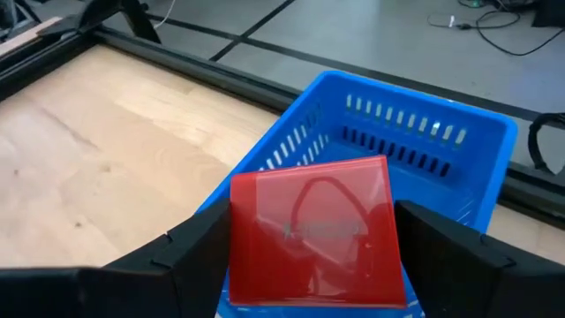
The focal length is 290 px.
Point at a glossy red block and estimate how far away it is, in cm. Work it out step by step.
Position in the image: (314, 255)
Edge pixels: (231, 232), (395, 232)
Size in the image = 395 − 231 = 164 px
Physical size ≈ 5.1 cm
Depth = focal length × physical size ÷ size in the image = 290 × 5.1 ÷ 164 = 9.0 cm
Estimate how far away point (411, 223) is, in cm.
8.8
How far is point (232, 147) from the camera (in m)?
0.238
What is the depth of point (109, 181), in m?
0.236
